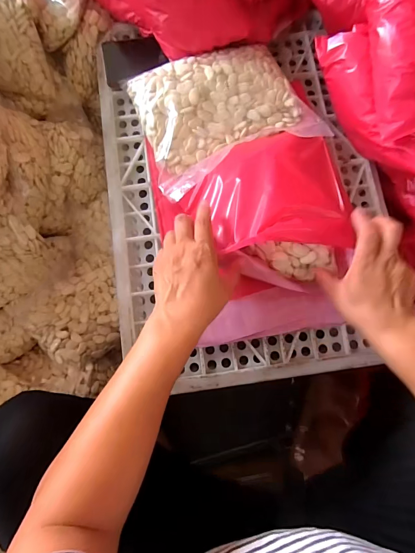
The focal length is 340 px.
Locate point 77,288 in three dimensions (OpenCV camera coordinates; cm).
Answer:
(-22.6, 2.2, 58.5)

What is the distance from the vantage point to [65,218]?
1.970 feet

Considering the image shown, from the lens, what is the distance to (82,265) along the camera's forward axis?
60.8cm

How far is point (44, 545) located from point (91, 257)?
433 millimetres

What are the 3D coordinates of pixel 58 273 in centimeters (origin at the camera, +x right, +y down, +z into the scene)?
(-25.1, -0.5, 56.8)

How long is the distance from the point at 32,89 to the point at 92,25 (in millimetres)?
141

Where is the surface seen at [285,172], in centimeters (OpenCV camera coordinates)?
(10.0, -13.3, 43.1)

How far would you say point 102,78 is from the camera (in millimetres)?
525

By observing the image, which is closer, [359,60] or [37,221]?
[359,60]

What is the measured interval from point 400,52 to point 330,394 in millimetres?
593

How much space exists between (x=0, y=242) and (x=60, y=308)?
13.5 cm

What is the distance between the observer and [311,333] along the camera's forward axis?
0.468 m

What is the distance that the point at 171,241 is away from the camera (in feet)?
1.273

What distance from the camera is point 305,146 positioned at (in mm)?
465

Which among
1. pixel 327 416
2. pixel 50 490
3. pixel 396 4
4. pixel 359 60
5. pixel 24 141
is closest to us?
pixel 50 490

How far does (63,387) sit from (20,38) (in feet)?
1.771

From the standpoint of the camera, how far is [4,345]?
56.2 cm

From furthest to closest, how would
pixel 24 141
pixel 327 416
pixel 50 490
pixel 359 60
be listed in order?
pixel 327 416, pixel 24 141, pixel 359 60, pixel 50 490

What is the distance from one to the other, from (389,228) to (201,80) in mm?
326

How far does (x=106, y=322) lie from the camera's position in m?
0.581

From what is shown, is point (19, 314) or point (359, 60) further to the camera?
point (19, 314)

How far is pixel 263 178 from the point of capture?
1.375 feet

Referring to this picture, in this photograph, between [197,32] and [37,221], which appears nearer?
[197,32]
